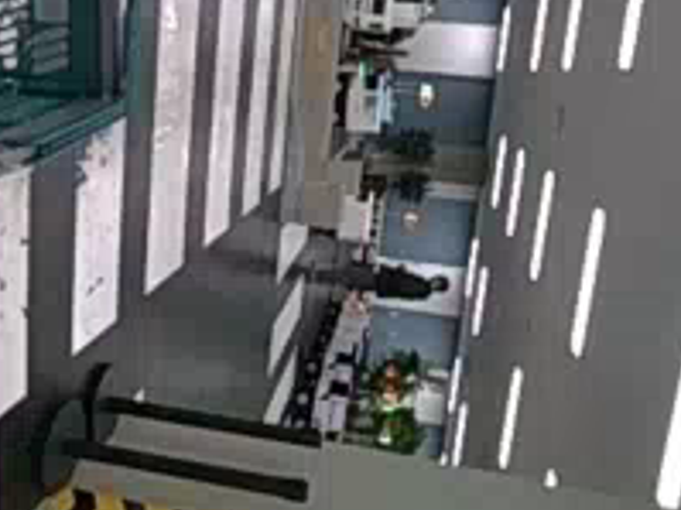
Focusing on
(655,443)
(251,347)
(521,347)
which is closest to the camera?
(655,443)

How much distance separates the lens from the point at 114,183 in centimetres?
274.3

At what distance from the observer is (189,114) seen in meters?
3.571

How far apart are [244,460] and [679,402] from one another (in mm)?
2453

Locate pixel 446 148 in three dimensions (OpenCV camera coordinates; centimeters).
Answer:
(171.1, -177.9, 1260.0)

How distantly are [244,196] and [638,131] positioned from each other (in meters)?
2.904

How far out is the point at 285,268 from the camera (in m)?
7.439

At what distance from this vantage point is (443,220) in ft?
41.791

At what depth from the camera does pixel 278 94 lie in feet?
19.213

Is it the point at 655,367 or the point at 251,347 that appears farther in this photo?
the point at 251,347

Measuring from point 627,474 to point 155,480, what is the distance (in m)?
3.374

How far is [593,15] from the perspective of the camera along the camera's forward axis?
742.4 centimetres

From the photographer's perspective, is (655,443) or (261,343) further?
(261,343)

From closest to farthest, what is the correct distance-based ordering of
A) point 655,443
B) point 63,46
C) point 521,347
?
point 63,46 → point 655,443 → point 521,347

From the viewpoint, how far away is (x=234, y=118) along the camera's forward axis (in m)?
4.482

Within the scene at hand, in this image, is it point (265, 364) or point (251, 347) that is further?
point (265, 364)

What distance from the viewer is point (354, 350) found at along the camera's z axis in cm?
1114.0

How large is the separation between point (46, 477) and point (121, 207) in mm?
1037

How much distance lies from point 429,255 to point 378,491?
10007 mm

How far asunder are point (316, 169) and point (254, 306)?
72.55 inches

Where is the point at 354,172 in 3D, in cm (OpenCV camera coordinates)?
(12.7, -93.0, 840.7)

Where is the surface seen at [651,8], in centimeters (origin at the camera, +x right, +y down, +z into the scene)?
(224.3, -180.9, 564.1)

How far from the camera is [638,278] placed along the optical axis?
5.296 m
